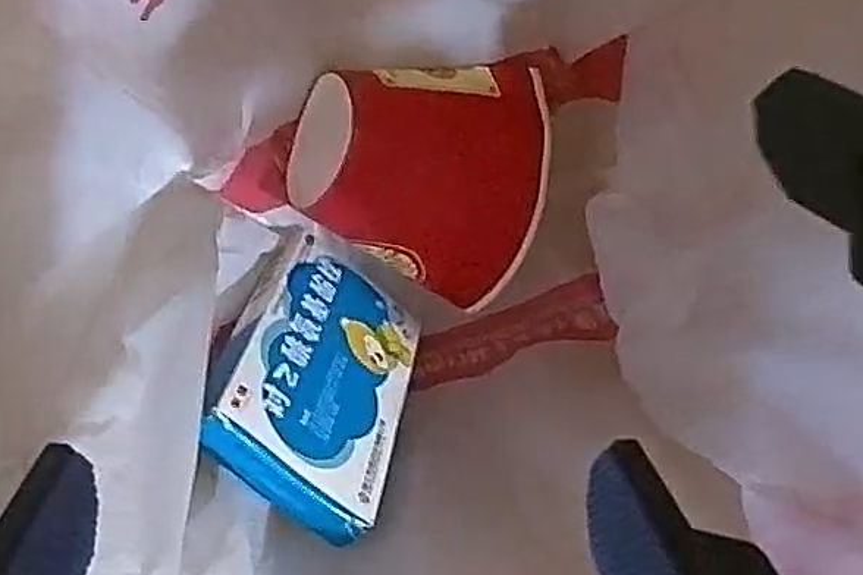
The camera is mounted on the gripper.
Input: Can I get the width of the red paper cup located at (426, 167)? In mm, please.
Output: 94 mm
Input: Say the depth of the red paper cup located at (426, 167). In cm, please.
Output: 31.6 cm
